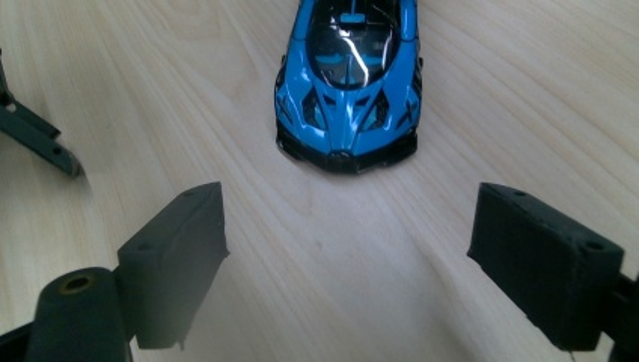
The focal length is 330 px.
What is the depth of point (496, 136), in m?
0.156
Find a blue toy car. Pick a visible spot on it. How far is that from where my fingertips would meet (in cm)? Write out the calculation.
Where the fingertips would meet: at (344, 199), depth ~ 11.2 cm
Blue toy car: at (348, 77), depth ~ 14.9 cm
Ahead = object depth - fingertip depth = 14.9 - 11.2 = 3.7 cm
Right of the fingertips ~ 0.5 cm
Down from the fingertips ~ -5.3 cm
Distance = sqrt(ahead**2 + right**2 + down**2) = sqrt(3.7**2 + 0.5**2 + (-5.3)**2) = 6.5 cm
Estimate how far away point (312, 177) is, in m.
0.156
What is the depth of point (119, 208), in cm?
16.0
